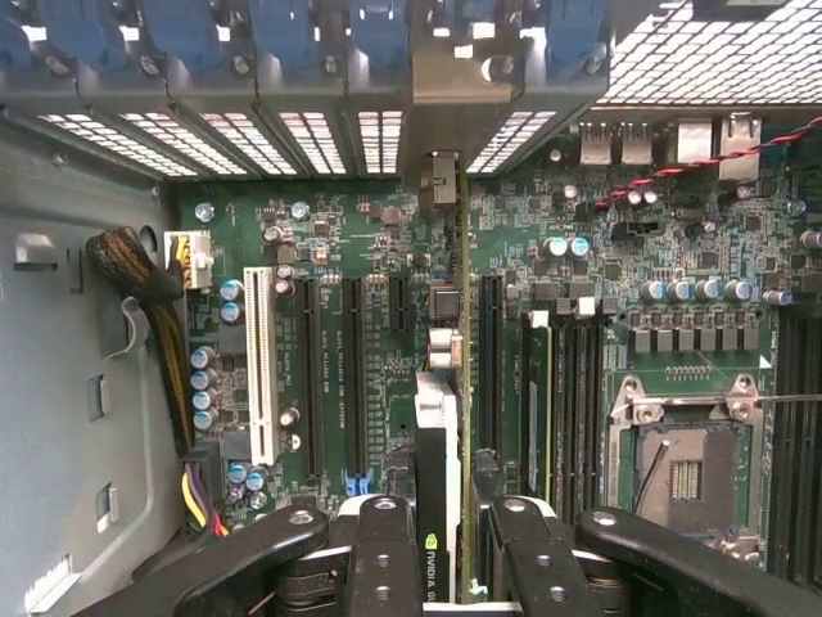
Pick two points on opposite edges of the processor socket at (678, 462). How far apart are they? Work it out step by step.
Real span ≈ 7.7 cm
Edges: (608, 460), (761, 465)
Span in the image = √((761 - 608)² + (465 - 460)²) = 153 px
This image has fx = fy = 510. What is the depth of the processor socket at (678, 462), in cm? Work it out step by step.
Depth = focal length × real span / span in the image = 510 × 7.7 / 153 = 25.7 cm
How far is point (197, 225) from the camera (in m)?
0.22
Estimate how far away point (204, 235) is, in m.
0.21
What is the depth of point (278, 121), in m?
0.14
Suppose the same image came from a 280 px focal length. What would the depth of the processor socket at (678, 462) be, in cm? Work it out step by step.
Depth = focal length × real span / span in the image = 280 × 7.7 / 153 = 14.1 cm
